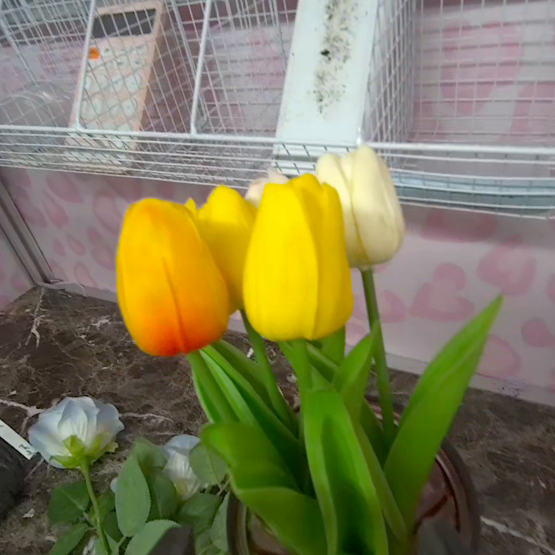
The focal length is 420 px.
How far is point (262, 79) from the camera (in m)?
0.413
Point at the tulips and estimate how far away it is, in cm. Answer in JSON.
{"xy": [293, 257], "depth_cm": 11.0}
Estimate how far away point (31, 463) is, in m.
0.480
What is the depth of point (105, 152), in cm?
35.7
